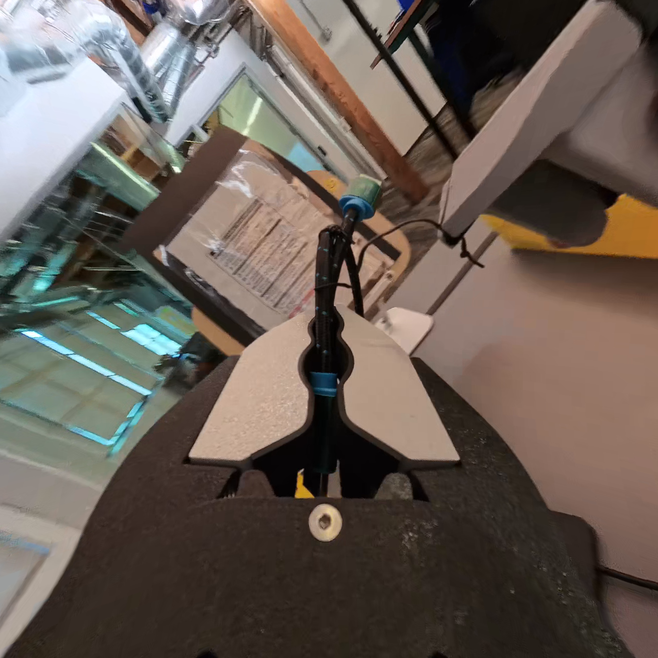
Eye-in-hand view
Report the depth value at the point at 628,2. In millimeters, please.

62

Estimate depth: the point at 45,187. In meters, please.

2.062

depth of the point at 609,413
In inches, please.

10.2

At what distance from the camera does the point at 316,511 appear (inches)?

2.0

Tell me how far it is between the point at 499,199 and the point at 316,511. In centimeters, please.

12.2

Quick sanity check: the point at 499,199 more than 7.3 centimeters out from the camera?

yes

